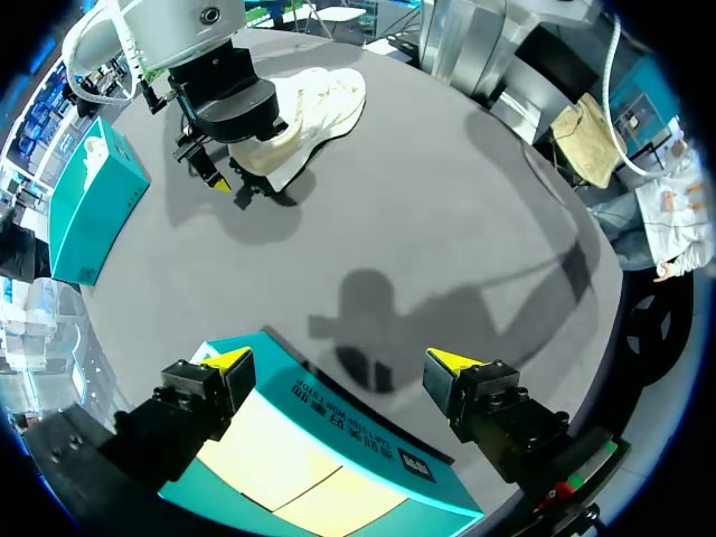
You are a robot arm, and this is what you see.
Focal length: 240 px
**How far back from the lens is the shoe located at (319, 94)?**
0.267 m

**Work out which of the surface at (508, 361) and the shoebox located at (337, 449) is closer to the camera.**
The shoebox located at (337, 449)

**Distance from camera to the surface at (273, 266): does it exceed 0.18 m?**
Yes

**Determine the distance from the shoebox located at (337, 449) to the shoe located at (319, 94).**
0.412 m

**distance the surface at (269, 180) and the surface at (497, 208)**
0.363 m

**Report the depth value at the surface at (393, 258).**
0.319 m

**How far does the camera sit from the surface at (271, 253)?**
0.321 m

